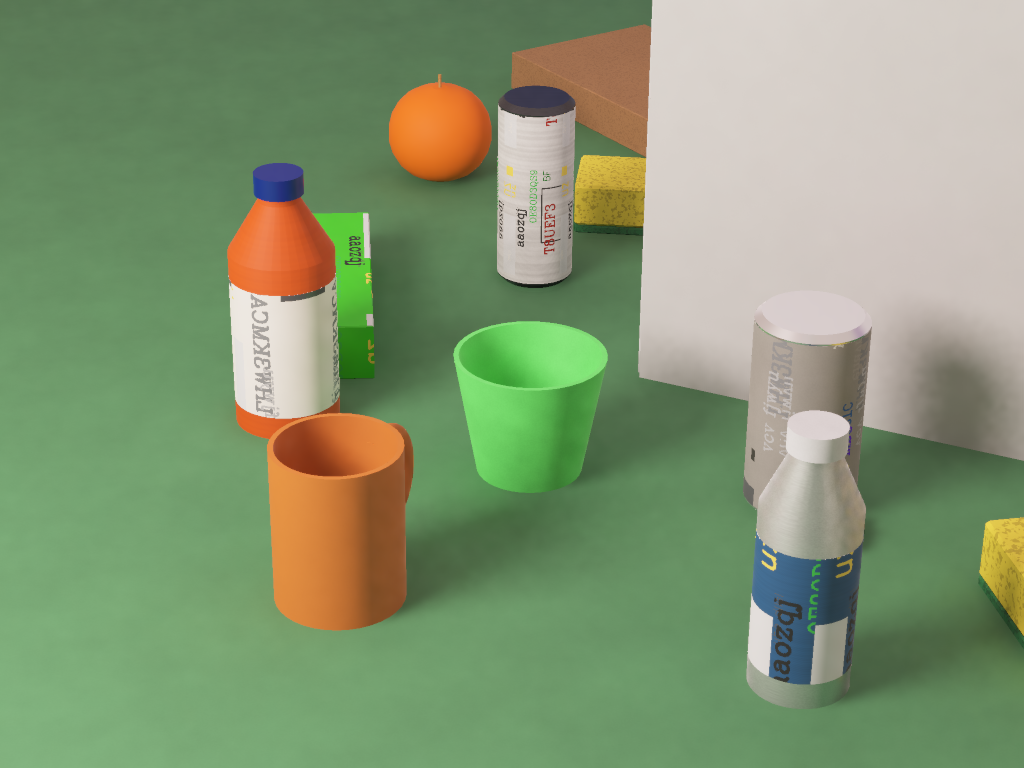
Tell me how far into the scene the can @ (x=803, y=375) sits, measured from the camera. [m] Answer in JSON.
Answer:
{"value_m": 1.24}
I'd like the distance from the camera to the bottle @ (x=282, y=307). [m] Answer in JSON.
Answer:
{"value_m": 1.33}
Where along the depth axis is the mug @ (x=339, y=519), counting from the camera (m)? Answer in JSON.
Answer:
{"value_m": 1.16}
